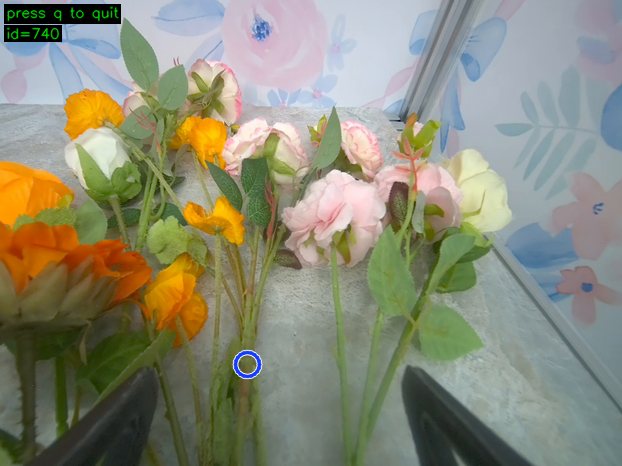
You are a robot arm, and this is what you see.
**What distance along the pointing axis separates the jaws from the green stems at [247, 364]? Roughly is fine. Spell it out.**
four centimetres

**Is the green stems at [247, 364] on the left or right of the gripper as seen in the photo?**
left

